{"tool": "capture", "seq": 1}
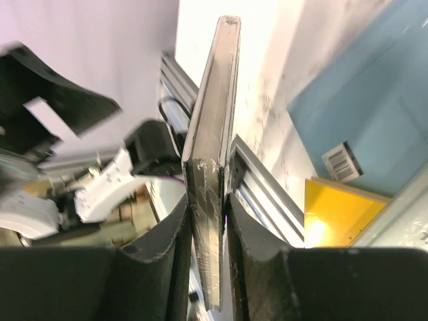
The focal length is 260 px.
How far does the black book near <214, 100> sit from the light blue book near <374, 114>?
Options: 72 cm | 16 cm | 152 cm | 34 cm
16 cm
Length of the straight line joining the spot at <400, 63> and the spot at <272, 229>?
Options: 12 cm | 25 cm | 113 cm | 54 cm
25 cm
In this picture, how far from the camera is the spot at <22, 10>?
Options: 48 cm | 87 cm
48 cm
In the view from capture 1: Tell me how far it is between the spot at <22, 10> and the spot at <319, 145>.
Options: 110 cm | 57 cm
57 cm
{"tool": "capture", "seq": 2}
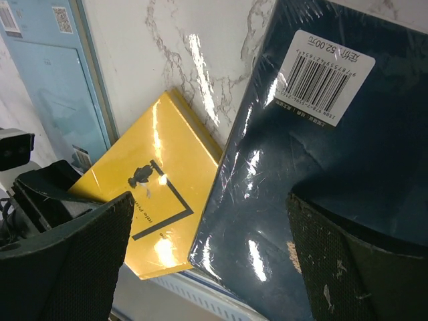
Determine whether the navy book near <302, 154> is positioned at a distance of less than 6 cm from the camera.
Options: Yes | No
No
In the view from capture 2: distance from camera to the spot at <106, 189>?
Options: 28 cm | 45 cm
28 cm
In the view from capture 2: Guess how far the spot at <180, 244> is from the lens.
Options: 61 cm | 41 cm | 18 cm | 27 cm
27 cm
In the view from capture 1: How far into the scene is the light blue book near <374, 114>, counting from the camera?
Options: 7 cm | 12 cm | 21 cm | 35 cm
21 cm
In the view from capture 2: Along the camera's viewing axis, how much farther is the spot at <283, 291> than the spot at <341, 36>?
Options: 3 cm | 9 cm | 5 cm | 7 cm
9 cm
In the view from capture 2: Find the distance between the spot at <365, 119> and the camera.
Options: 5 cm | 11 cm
11 cm
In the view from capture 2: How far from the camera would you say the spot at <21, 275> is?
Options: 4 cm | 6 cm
6 cm
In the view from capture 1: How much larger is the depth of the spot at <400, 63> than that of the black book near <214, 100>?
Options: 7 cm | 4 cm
7 cm
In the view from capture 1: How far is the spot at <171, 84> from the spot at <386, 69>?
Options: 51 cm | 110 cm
51 cm
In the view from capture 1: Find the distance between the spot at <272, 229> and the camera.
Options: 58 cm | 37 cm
37 cm
